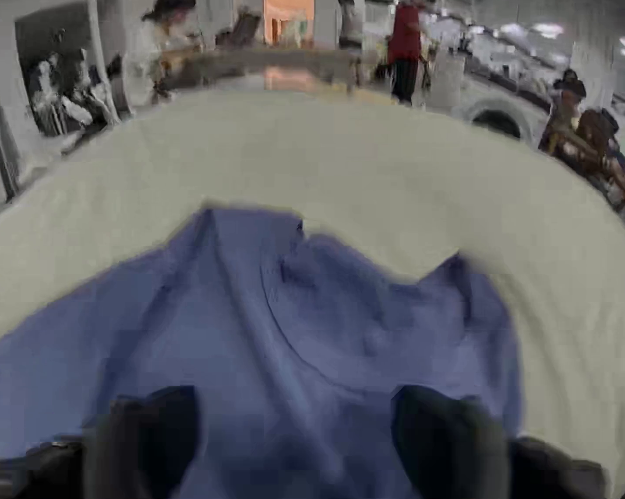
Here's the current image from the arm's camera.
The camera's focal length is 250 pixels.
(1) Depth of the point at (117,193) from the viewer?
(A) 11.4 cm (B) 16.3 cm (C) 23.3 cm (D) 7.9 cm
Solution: C
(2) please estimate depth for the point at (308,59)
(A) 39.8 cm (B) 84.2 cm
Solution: B
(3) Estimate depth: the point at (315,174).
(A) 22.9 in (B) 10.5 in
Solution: B
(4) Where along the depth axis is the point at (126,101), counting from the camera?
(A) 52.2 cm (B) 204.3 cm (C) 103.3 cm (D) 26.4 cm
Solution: C
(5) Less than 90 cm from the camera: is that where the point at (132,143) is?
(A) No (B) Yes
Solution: B
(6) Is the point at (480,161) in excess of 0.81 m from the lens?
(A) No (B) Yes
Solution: A
